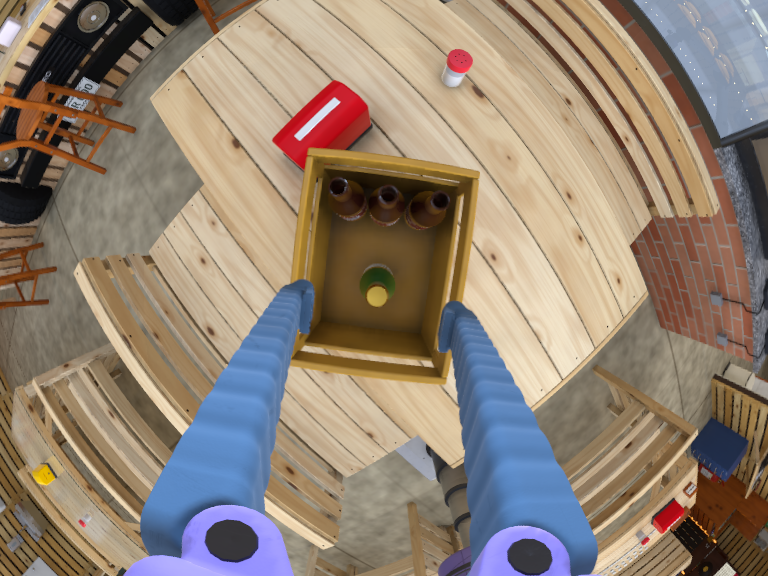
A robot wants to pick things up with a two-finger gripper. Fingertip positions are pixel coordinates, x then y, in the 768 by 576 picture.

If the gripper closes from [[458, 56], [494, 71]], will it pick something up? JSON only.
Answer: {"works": false, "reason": "finger_hits_object"}

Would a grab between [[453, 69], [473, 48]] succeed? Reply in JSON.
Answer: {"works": false, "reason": "finger_hits_object"}

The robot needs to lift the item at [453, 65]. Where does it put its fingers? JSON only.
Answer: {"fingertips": [[441, 59], [472, 73]]}

